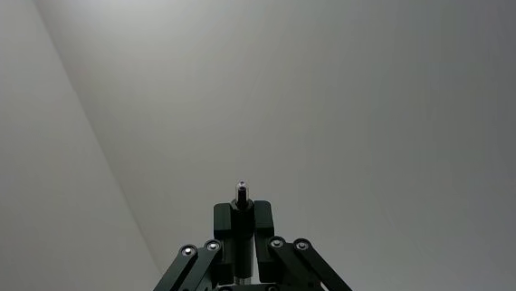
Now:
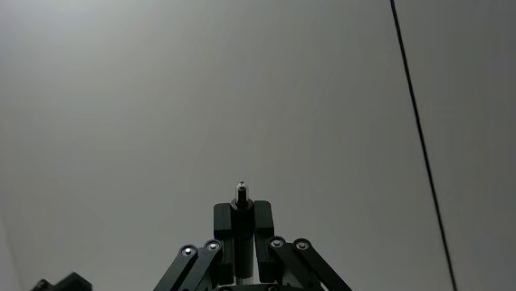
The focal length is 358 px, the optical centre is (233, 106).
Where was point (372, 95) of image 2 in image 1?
[502, 40]
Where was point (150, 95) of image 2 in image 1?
[242, 85]
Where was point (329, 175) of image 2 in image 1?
[457, 141]
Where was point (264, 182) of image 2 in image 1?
[379, 158]
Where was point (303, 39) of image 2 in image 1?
out of view
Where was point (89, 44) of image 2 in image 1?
[174, 47]
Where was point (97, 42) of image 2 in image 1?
[181, 43]
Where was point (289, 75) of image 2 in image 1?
[389, 37]
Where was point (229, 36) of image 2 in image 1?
[313, 8]
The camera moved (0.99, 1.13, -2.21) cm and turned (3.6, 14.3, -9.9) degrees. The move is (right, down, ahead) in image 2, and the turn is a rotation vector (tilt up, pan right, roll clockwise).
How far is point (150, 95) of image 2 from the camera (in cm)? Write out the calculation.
Same point in image 1: (242, 85)
Lens distortion: small
With the camera's turn undone = (242, 85) rotated by (-3.6, -14.3, 9.9) degrees = (153, 101)
Disparity in y = 101 - 95 = 6 px, too small to triangulate
Estimated depth ≈ 61.5 cm
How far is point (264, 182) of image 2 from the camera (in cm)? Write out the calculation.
Same point in image 1: (379, 158)
Lens distortion: small
With the camera's turn undone = (379, 158) rotated by (-3.6, -14.3, 9.9) degrees = (272, 193)
Disparity in y = 193 - 182 = 11 px
Pixels from centre = 193 - 106 = 87 px
Depth = (focal length · move down - pixels from centre · move ahead) / disparity = (358 · 1.13 - 87 · (-2.21)) / 11 = (404.54 - (-192.27)) / 11 = 596.81 / 11 = 54.3 cm
